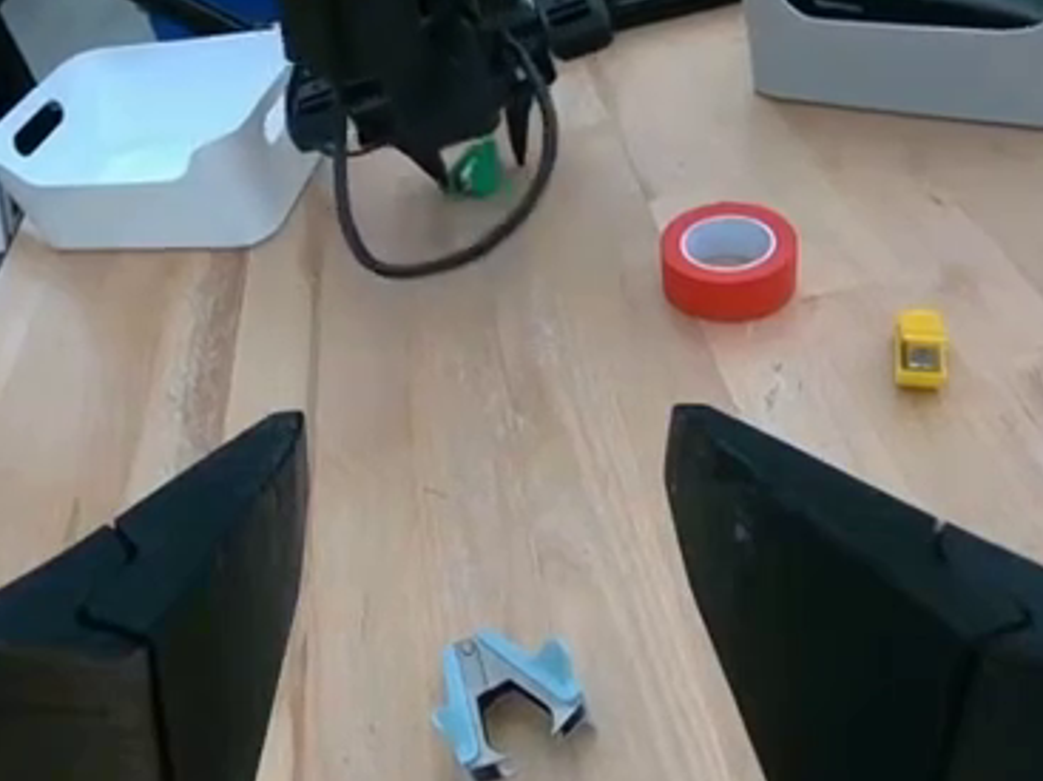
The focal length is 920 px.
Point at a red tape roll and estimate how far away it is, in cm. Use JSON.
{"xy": [728, 239], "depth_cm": 44.2}
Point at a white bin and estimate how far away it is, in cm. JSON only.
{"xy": [1013, 78], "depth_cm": 45.6}
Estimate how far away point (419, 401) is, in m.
0.44
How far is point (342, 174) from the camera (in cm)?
50.2
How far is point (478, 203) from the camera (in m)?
0.55
